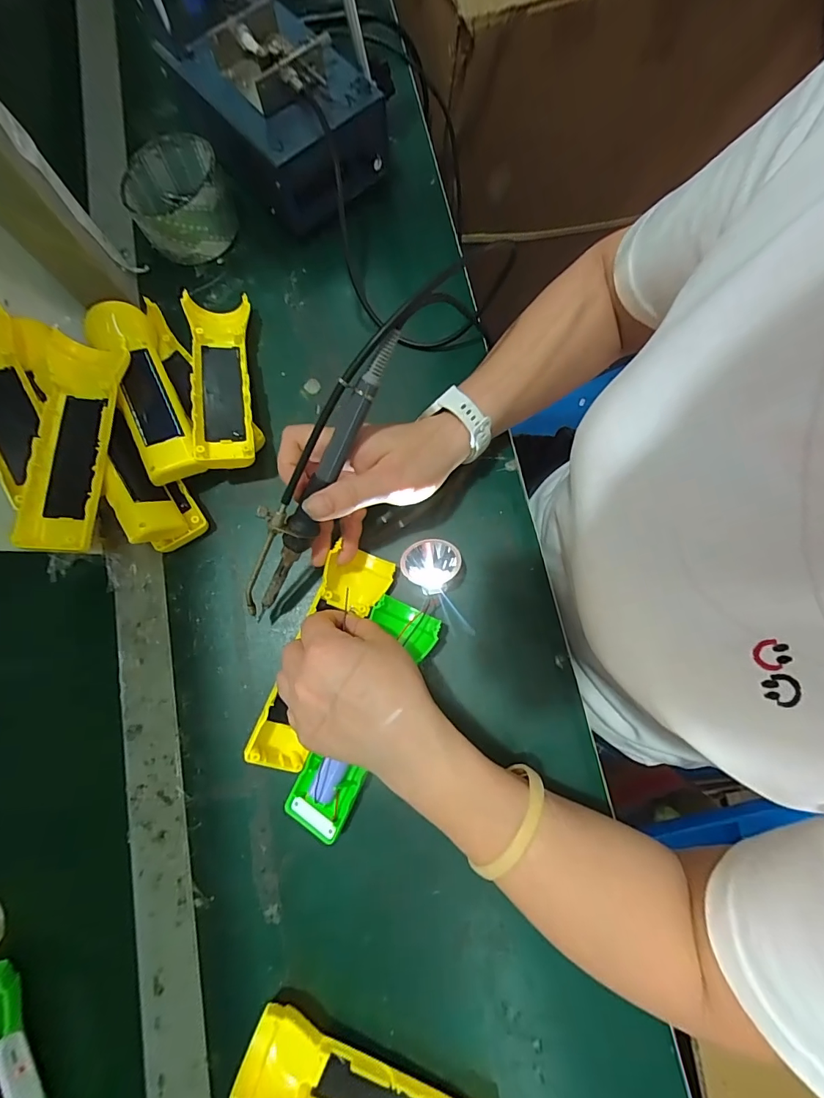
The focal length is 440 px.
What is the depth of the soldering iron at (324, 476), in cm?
27.6
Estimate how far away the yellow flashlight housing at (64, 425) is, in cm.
31.3
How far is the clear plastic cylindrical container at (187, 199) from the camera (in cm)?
39.1
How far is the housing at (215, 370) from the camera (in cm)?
35.9
